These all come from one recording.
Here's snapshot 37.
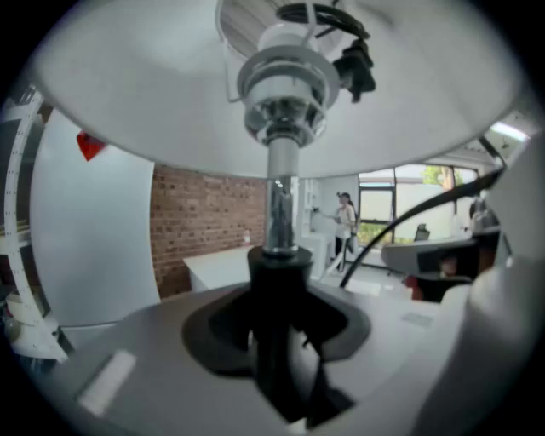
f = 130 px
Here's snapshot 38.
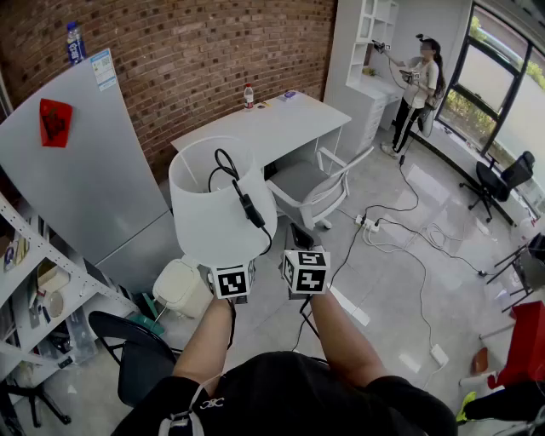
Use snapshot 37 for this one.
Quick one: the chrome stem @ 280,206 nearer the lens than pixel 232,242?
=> Yes.
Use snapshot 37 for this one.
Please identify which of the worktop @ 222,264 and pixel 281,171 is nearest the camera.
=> Pixel 281,171.
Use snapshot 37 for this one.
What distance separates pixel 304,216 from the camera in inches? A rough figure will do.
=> 88 inches.
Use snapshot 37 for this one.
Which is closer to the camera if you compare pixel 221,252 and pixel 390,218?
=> Pixel 221,252.
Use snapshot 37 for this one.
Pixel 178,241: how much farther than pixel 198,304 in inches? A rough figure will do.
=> 35 inches.
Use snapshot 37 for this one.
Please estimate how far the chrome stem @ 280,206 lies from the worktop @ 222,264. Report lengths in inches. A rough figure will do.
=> 37 inches.
